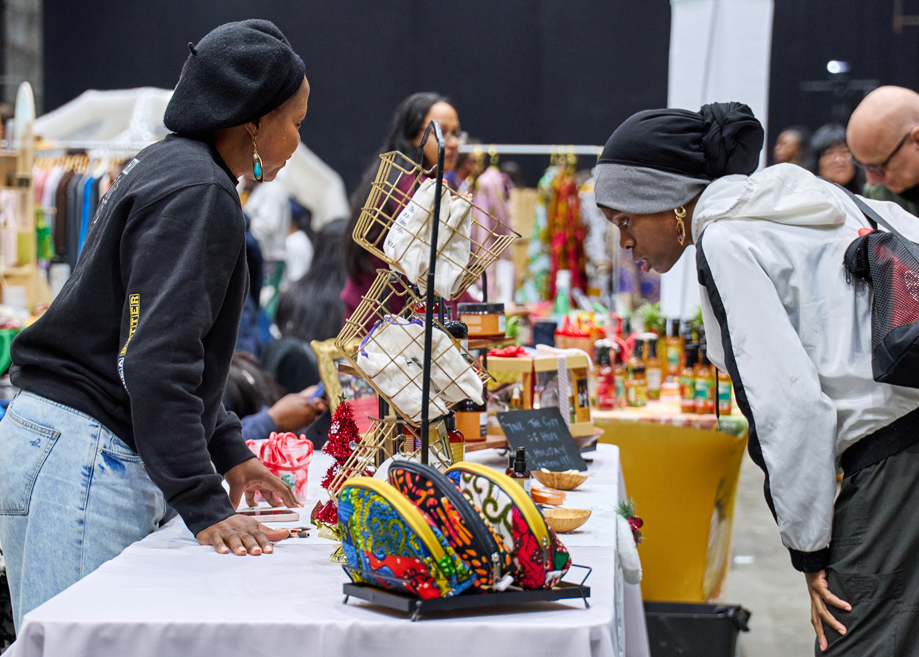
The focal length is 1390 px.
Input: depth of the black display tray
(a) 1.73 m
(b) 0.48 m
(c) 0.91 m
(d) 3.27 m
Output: (a)
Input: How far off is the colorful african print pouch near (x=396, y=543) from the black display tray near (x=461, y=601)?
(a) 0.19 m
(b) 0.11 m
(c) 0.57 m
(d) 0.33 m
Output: (b)
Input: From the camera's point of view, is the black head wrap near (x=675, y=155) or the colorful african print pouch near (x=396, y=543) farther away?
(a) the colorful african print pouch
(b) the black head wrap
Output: (b)
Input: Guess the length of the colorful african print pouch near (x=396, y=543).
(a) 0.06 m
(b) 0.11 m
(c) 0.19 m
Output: (c)
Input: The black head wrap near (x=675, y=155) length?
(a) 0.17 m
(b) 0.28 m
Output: (b)
